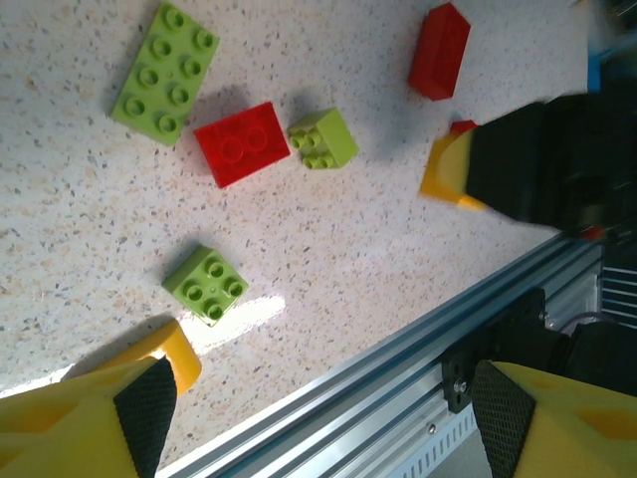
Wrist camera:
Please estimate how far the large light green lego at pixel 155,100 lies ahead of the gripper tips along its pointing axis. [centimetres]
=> Approximately 13.0 centimetres
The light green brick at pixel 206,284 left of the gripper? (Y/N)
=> Y
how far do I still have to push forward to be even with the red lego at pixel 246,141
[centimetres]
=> Approximately 14.0 centimetres
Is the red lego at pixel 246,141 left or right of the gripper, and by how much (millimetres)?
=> 43 millimetres to the left
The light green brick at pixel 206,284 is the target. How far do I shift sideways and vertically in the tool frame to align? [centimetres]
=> 6.3 centimetres to the left, 4.2 centimetres down
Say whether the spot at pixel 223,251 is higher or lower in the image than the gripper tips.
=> Higher
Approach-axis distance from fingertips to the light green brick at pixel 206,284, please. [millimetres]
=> Approximately 104 millimetres
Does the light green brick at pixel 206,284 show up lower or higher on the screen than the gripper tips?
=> Higher
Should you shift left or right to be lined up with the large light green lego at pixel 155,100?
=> Left
